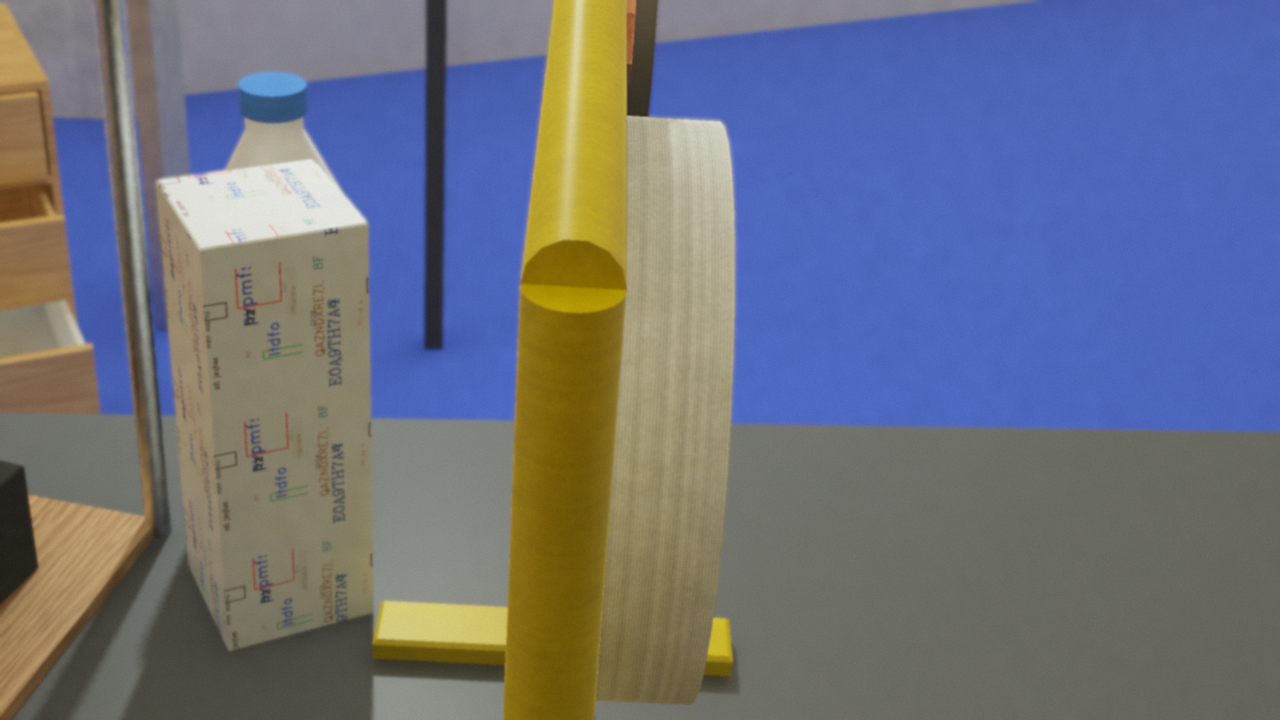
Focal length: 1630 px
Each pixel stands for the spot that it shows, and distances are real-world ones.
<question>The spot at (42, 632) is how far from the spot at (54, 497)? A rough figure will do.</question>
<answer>approx. 0.11 m</answer>
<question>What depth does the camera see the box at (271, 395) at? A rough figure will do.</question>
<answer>approx. 0.67 m</answer>
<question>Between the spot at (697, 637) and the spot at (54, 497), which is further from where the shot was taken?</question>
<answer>the spot at (54, 497)</answer>
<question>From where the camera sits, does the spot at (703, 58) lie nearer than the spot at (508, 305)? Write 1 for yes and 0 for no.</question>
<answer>0</answer>
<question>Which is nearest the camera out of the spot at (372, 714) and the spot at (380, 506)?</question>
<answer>the spot at (372, 714)</answer>
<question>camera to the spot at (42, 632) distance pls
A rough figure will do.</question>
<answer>approx. 0.72 m</answer>
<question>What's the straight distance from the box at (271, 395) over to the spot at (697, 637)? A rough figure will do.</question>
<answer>approx. 0.45 m</answer>
